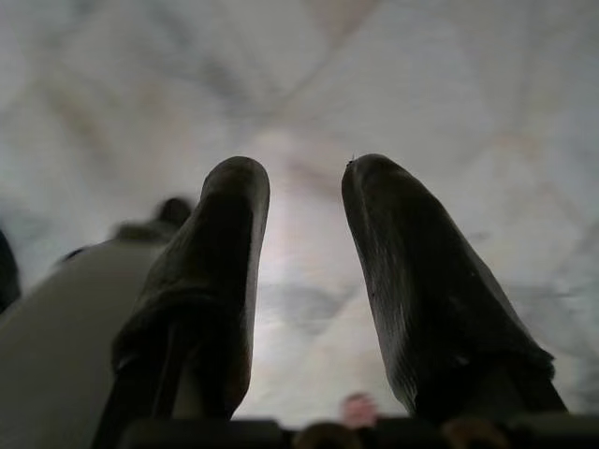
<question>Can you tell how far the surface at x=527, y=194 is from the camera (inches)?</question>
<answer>Maybe 32 inches.</answer>
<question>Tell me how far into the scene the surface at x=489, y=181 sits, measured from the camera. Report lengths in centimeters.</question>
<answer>80 centimeters.</answer>
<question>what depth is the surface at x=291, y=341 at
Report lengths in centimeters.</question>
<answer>That's 68 centimeters.</answer>
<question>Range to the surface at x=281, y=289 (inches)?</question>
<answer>Roughly 26 inches.</answer>
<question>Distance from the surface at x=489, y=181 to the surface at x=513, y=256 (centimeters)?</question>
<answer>Somewhere around 17 centimeters.</answer>
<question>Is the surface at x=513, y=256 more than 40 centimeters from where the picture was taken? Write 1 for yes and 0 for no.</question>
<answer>1</answer>
